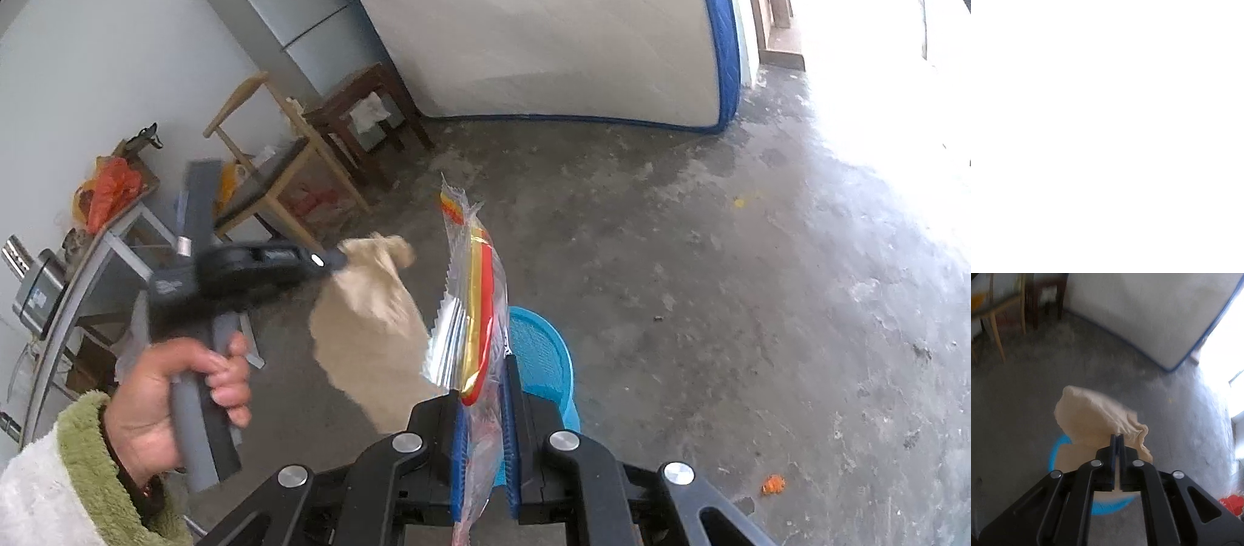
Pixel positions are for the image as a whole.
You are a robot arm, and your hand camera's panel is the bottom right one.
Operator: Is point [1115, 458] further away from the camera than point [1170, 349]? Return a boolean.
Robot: false
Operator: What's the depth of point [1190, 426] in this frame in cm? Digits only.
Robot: 74.3
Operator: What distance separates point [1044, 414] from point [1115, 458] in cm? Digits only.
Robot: 54.0
